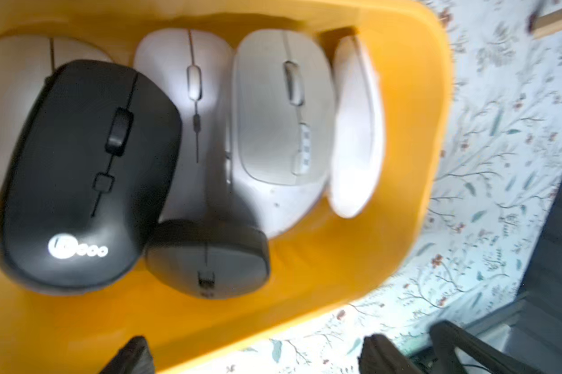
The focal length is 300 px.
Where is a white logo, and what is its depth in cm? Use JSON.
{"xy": [65, 246], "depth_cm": 11.1}
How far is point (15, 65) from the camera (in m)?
0.116
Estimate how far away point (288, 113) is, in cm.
12.8
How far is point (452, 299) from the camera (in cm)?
40.2
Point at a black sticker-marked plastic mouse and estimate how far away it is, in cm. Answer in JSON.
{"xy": [208, 259], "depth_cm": 11.9}
